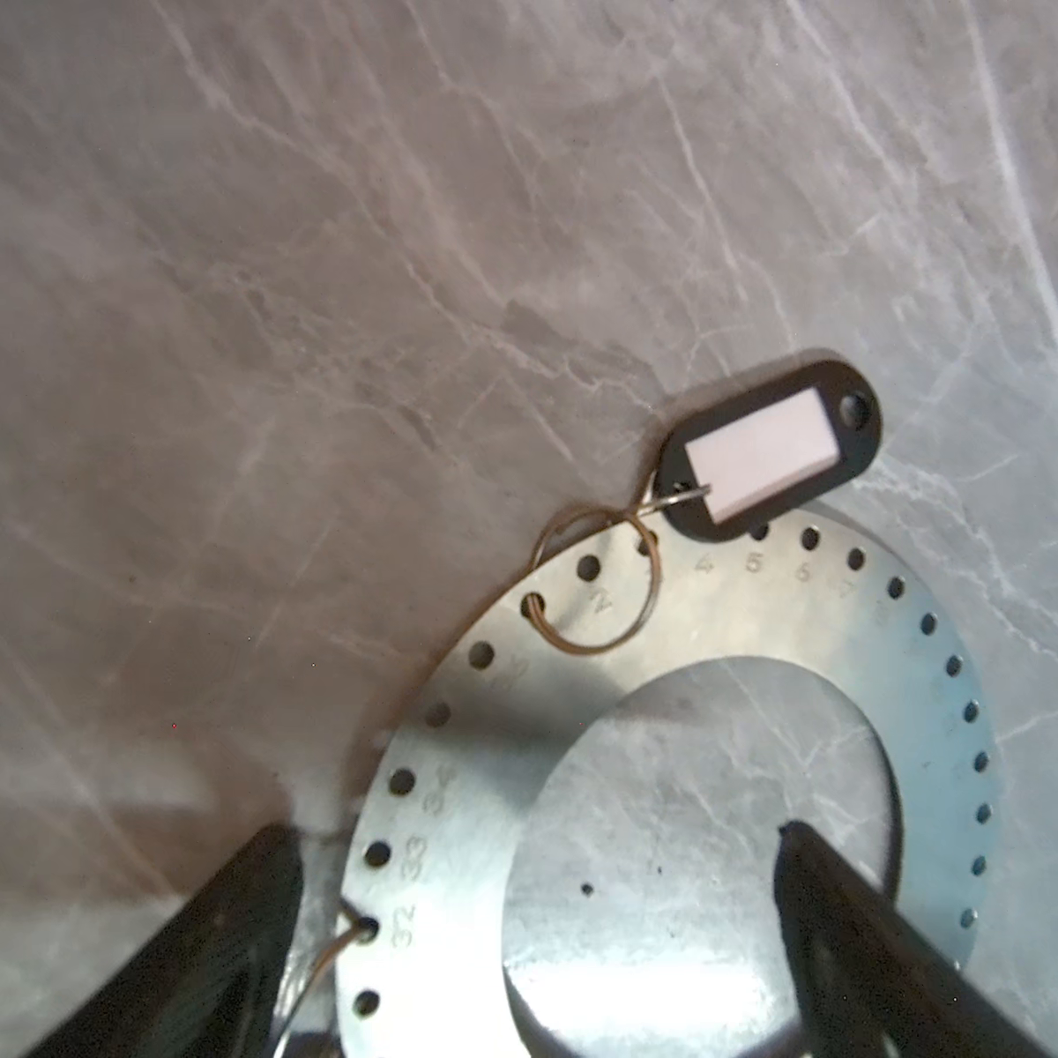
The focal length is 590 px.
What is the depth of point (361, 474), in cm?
9.7
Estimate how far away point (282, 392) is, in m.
0.09
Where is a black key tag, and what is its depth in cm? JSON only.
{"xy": [777, 447], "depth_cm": 11.1}
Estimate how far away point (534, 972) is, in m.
0.11
